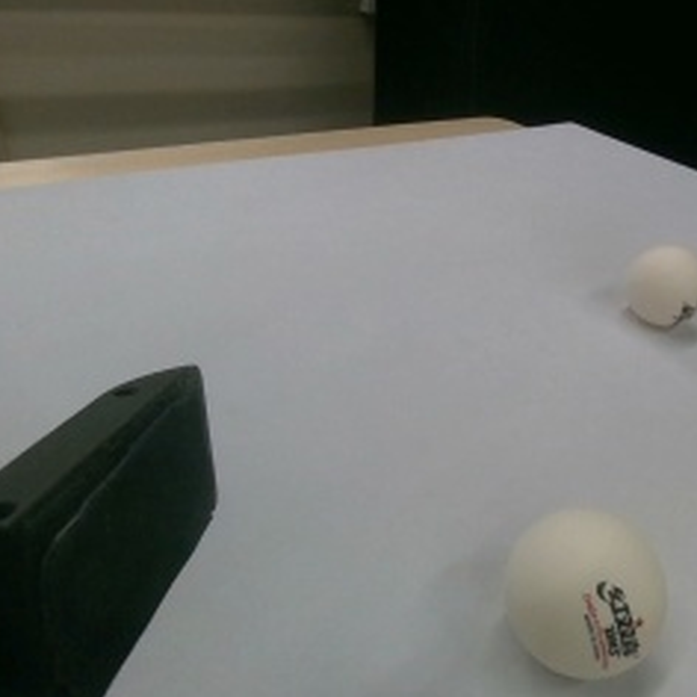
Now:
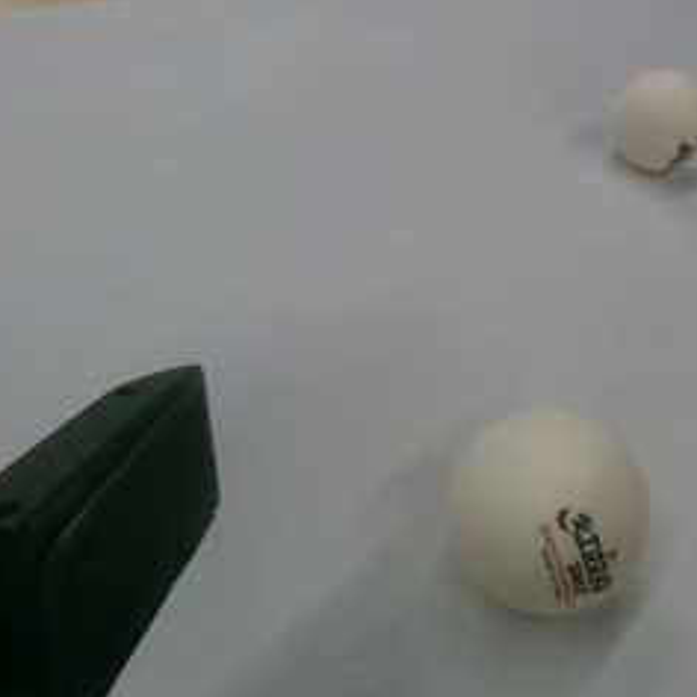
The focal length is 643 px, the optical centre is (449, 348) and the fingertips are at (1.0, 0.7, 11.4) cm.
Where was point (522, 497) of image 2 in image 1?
[567, 574]
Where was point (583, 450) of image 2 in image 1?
[617, 539]
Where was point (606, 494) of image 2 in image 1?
[635, 576]
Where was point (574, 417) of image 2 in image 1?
[606, 516]
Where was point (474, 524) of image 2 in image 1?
[525, 597]
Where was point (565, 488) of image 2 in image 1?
[603, 567]
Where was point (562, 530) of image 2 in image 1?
[600, 598]
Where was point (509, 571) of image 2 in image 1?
[555, 634]
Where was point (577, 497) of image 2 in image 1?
[612, 574]
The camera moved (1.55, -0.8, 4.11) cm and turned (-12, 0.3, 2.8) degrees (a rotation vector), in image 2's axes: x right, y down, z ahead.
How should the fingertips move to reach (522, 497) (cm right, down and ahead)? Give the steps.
Same point in image 1: (567, 574)
Lens distortion: small
Corrected for the turn = (567, 574) rotated by (12, -0.3, -2.8) degrees = (565, 425)
Disparity in y = 425 - 497 = -72 px
Pixels from centre = 425 - 348 = 77 px
Depth = (focal length * move down - pixels from centre * move ahead) / disparity = (643 * (-0.8) - 77 * 4.11) / (-72) = (-514.4 - 316.47) / (-72) = -830.87 / (-72) = 11.5 cm
Right of the camera = (x - centre x) * depth / focal length = (522 - 449) * 11.5 / 643 = 1.3 cm
Down from the camera = (y - centre y) * depth / focal length = (497 - 348) * 11.5 / 643 = 2.7 cm
Offset = (right, down, depth) - fingertips = (1.3, 2.7, 11.5) - (1.0, 0.7, 11.4) = (0.3, 2.0, 0.1) cm
Would the fingertips close on that exact spot? no
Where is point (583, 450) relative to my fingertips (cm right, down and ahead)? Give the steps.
Same point in image 1: (617, 539)
Lens distortion: small
Corrected for the turn = (617, 539) rotated by (12, -0.3, -2.8) degrees = (613, 391)
Disparity in y = 391 - 450 = -59 px
Pixels from centre = 391 - 348 = 43 px
Depth = (focal length * move down - pixels from centre * move ahead) / disparity = (643 * (-0.8) - 43 * 4.11) / (-59) = (-514.4 - 176.73) / (-59) = -691.13 / (-59) = 11.7 cm
Right of the camera = (x - centre x) * depth / focal length = (583 - 449) * 11.7 / 643 = 2.4 cm
Down from the camera = (y - centre y) * depth / focal length = (450 - 348) * 11.7 / 643 = 1.9 cm
Offset = (right, down, depth) - fingertips = (2.4, 1.9, 11.7) - (1.0, 0.7, 11.4) = (1.4, 1.2, 0.3) cm
Would the fingertips close on that exact spot? maybe
